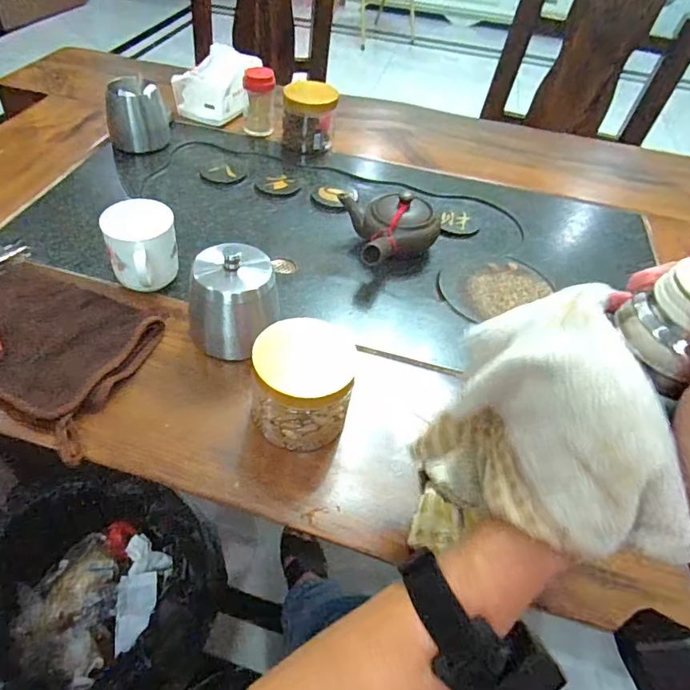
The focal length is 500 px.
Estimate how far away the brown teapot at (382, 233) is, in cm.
62.5
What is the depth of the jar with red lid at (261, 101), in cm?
80.7
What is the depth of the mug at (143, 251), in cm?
53.3
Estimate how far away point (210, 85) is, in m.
0.783
